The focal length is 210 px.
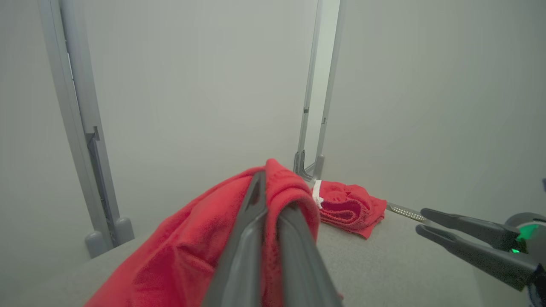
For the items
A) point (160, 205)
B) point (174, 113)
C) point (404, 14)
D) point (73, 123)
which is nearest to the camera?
point (73, 123)

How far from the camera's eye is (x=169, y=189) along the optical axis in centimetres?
68.1

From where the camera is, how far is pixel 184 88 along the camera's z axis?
62.1cm

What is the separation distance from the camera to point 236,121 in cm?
82.6

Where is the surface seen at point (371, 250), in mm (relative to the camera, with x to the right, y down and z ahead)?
(173, 150, 362)

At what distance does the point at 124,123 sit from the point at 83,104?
91 millimetres

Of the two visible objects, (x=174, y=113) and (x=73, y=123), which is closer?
(x=73, y=123)

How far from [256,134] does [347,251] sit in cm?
68.5

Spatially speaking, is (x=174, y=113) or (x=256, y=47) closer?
(x=174, y=113)

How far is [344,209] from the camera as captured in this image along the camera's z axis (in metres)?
0.407

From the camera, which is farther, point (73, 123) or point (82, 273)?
point (73, 123)

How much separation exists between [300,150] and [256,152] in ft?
1.285

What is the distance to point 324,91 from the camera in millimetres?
1120

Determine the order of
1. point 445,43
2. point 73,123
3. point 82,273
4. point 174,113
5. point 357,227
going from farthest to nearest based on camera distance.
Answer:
1. point 445,43
2. point 174,113
3. point 73,123
4. point 357,227
5. point 82,273

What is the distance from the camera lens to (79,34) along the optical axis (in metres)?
0.407

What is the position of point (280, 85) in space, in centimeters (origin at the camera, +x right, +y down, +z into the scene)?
(3.5, -37.0, 97.6)

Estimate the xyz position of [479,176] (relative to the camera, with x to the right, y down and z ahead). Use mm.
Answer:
(773, 46, 752)

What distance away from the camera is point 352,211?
1.302 ft

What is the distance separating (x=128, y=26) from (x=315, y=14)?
2.933 ft

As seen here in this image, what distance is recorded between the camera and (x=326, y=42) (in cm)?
105.0

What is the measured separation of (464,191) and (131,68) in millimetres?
1188

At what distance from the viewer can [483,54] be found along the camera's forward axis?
0.670 meters

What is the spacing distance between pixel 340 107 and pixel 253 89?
1.561 feet
